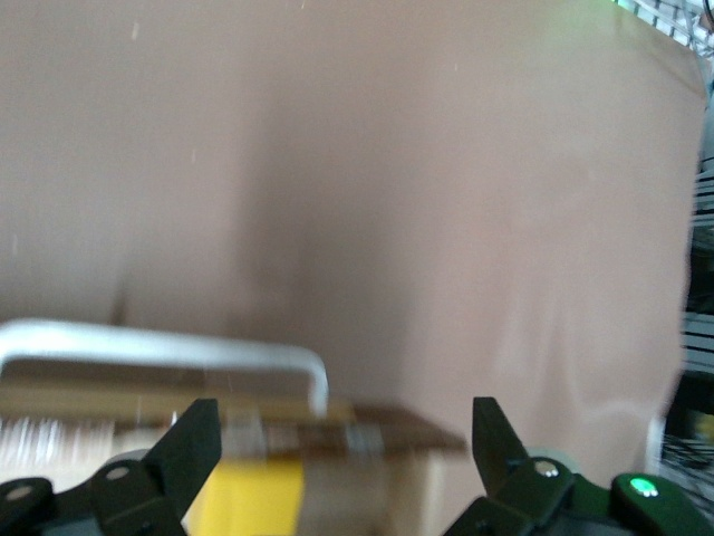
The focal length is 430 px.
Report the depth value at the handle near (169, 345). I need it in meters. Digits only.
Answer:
0.364
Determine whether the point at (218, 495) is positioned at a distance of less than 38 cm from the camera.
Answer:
yes
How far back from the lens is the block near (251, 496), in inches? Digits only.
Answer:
10.3
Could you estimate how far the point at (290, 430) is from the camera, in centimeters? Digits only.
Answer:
29.7
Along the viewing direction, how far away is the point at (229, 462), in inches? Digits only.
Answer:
10.3
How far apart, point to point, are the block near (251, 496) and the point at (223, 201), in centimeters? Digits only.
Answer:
23.7
